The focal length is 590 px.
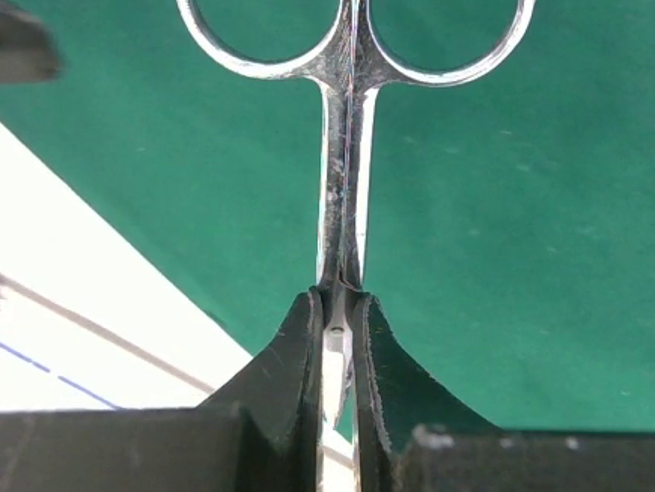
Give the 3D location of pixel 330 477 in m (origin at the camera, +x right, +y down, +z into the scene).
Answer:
(0.002, 0.148, 0.380)

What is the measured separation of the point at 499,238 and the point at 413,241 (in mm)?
31

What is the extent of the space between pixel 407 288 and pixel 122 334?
0.657 feet

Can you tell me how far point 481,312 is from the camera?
22.4cm

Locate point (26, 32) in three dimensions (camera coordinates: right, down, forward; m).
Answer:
(-0.061, -0.043, 0.120)

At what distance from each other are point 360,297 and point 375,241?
0.284ft

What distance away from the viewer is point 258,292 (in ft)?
0.884

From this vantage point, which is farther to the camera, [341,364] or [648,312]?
[648,312]

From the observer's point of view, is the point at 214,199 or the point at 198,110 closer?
the point at 198,110

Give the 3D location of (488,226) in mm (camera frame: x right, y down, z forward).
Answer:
(54, -7, 196)

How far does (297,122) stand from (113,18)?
0.071m

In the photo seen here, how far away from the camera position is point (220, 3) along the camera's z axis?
0.588 feet

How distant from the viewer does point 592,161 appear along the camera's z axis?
16.7 cm

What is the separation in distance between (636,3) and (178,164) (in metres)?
0.166

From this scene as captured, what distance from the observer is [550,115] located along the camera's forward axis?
0.163 meters

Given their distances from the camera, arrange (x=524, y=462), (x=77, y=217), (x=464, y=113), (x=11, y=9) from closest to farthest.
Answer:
(x=524, y=462) → (x=11, y=9) → (x=464, y=113) → (x=77, y=217)

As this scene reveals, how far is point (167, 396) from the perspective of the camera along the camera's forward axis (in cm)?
38.7

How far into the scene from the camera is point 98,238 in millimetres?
296

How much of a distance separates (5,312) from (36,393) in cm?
10.5

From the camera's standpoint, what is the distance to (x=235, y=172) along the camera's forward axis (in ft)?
0.736

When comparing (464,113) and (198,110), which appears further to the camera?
(198,110)

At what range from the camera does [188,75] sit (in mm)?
203

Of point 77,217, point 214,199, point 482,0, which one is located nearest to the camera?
point 482,0
